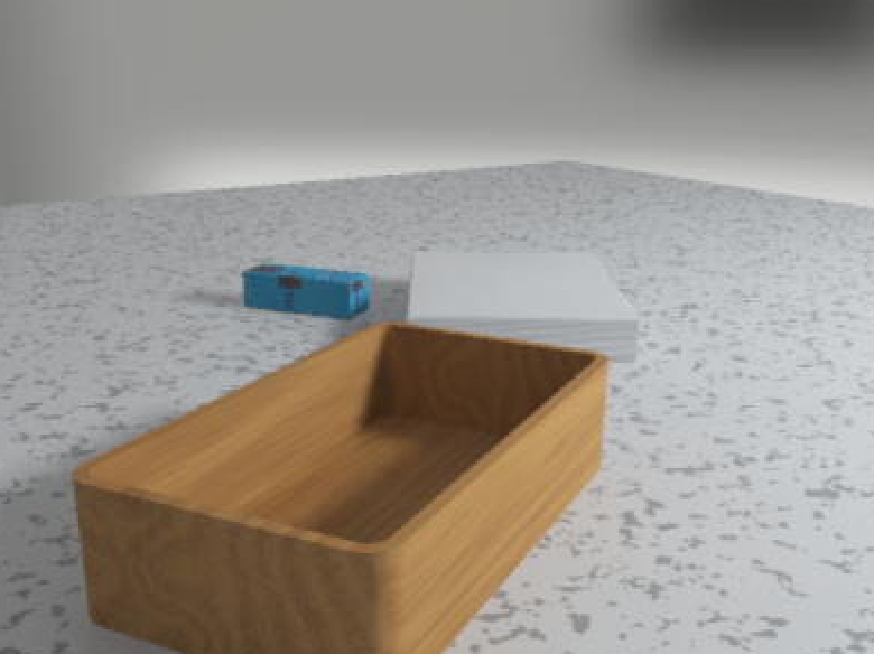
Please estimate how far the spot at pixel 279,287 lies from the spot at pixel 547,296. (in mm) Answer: 136
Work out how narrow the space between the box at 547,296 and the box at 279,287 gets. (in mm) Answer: 21
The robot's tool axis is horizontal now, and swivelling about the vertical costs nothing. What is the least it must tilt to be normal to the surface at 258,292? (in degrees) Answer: 0
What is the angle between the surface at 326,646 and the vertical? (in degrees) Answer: 0
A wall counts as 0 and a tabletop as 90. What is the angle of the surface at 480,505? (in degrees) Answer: 0
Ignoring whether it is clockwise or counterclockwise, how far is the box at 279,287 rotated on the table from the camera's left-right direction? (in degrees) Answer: 22
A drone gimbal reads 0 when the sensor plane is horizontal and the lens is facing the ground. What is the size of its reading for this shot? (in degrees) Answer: 74
